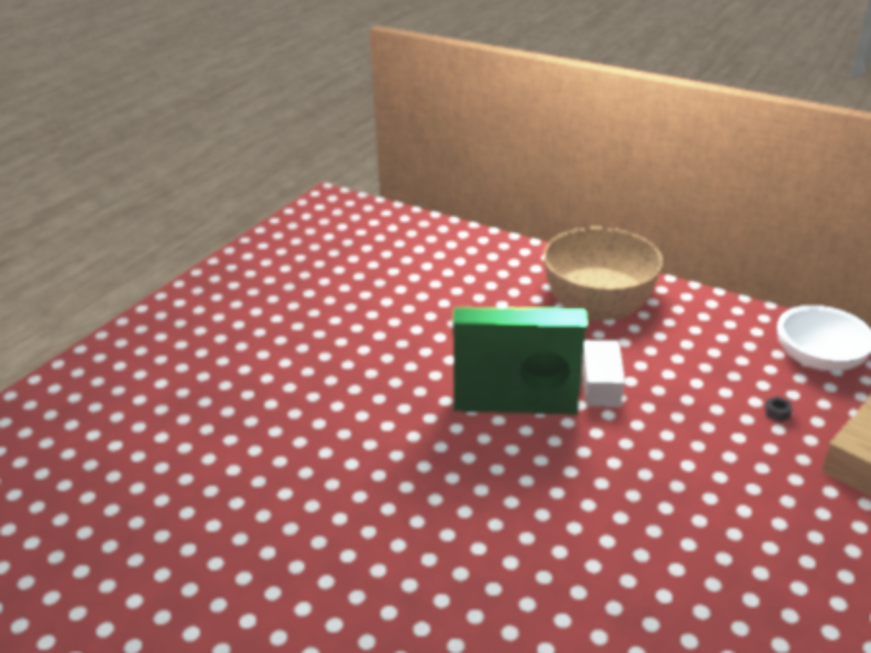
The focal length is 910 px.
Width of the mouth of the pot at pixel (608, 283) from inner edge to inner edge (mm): 143 mm
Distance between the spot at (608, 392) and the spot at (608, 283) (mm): 238 mm
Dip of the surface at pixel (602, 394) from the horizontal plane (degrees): 90°
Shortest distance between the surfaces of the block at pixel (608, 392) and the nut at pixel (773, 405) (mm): 153 mm
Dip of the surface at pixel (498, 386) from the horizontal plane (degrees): 90°
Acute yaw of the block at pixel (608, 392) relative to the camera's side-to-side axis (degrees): 86°
